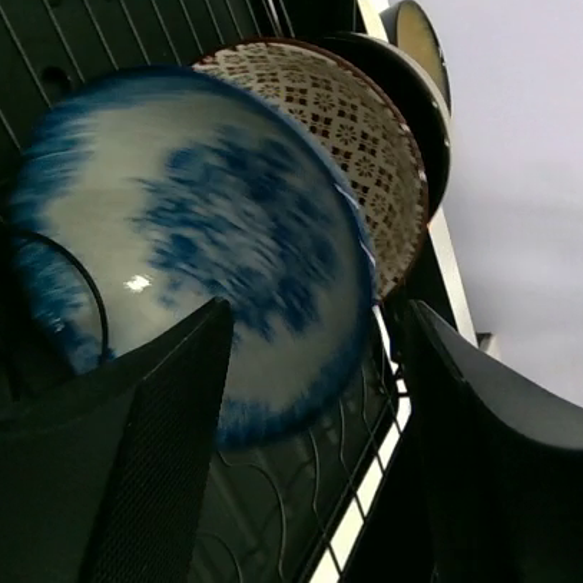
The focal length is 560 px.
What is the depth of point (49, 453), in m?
0.058
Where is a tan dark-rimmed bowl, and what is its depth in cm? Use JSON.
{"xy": [301, 78], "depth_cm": 20.6}
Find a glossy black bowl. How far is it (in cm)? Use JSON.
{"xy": [387, 63], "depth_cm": 24.1}
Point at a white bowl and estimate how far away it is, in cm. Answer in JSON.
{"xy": [189, 195], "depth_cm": 15.9}
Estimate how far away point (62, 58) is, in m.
0.228
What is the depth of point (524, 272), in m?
0.731
